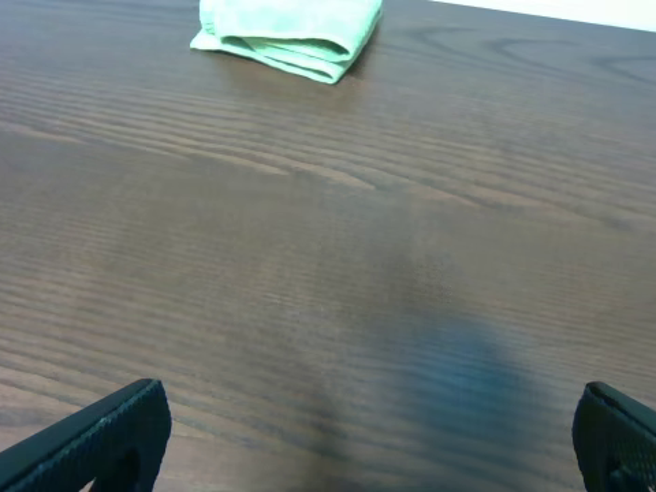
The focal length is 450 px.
Give the vertical distance between the gripper's pointing direction and the cloth located at x=305, y=36 in the hand-mounted camera view. Answer in centimeters. A rough figure will do.
up: 7
Is the cloth located at x=305, y=36 positioned to the left or right of the gripper in this frame?
left
How far does the hand have to reach forward to get level with the cloth located at x=305, y=36? Answer in centimeters. A rough figure will do. Just the number.
35
